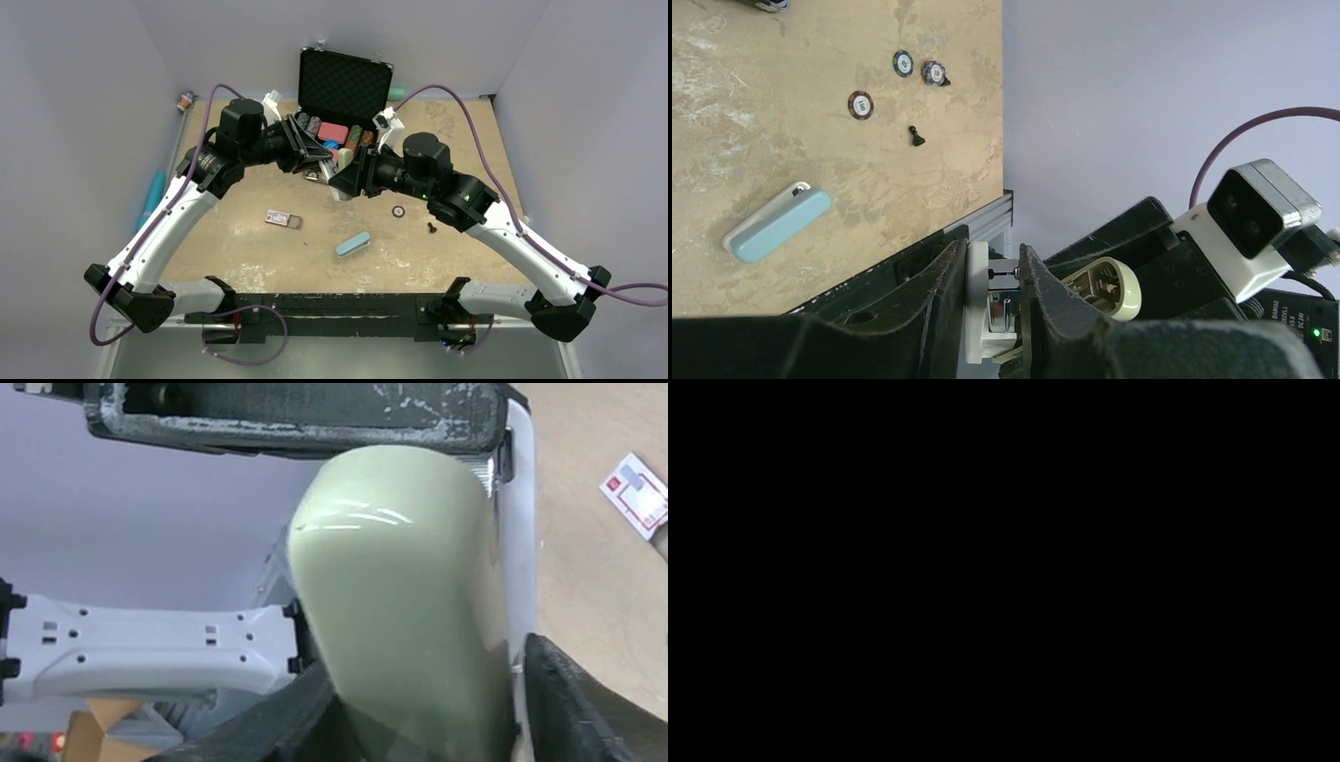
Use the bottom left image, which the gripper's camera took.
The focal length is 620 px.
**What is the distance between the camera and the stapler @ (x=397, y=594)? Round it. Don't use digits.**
Nine centimetres.

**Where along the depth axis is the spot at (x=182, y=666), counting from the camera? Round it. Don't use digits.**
Forty-eight centimetres.

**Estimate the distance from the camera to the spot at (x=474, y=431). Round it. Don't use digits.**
Twelve centimetres.

